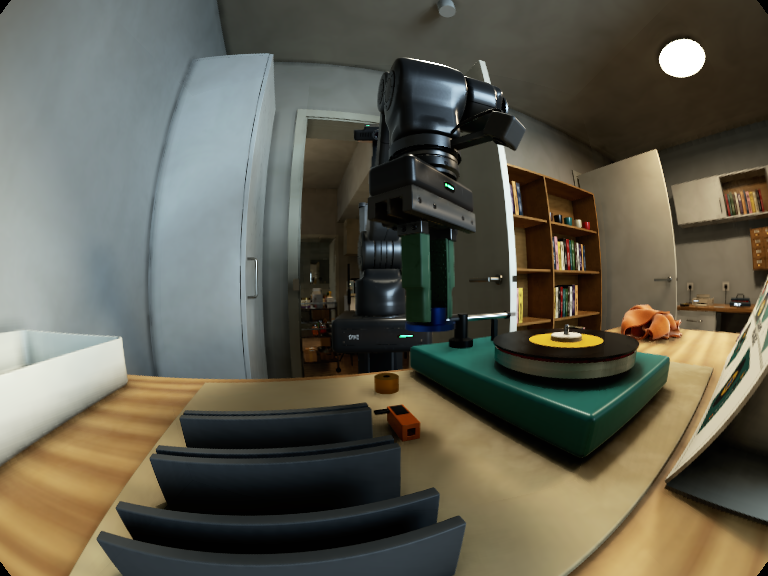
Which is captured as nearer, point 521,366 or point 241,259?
point 521,366

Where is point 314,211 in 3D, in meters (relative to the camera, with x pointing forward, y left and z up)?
(5.548, 1.420, 1.563)

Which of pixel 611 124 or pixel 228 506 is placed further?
pixel 611 124

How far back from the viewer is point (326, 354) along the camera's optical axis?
10.438ft

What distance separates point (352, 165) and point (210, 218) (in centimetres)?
365.3

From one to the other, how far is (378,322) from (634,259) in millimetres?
2253

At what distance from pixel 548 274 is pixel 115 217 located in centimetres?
223.2

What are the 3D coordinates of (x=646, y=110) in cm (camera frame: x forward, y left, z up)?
(137.0, -231.6, 156.6)

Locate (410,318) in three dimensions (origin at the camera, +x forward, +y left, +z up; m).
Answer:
(0.237, -0.022, -0.026)

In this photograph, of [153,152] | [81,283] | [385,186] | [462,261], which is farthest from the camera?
[462,261]

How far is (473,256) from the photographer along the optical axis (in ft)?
3.807

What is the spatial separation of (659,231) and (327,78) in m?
2.629

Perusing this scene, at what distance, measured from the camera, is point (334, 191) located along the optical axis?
5.668 m

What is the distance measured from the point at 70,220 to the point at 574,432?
0.929 m

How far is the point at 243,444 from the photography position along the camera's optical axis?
0.160 metres

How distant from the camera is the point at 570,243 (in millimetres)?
1770

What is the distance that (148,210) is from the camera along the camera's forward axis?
76.2 cm

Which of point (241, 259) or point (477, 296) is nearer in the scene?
point (241, 259)

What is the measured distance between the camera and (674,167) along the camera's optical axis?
68.52 inches

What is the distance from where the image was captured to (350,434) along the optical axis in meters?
0.185

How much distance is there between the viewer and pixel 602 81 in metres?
1.274

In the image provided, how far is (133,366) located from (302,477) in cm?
95.2

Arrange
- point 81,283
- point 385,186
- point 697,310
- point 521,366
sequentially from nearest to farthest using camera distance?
point 385,186 < point 521,366 < point 81,283 < point 697,310
